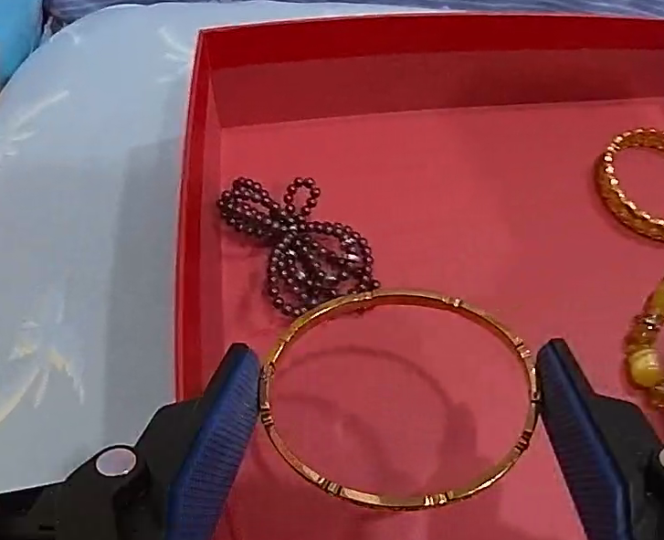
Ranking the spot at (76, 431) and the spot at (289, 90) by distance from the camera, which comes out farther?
spot at (289, 90)
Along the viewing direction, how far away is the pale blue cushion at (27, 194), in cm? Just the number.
20.8
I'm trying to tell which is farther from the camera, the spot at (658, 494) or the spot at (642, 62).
spot at (642, 62)
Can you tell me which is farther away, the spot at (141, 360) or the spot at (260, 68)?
spot at (260, 68)
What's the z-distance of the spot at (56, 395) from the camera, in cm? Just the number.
16.5
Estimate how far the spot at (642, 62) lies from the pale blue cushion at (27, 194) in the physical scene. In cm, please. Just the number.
27.6
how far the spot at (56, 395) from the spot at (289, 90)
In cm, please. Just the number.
14.1
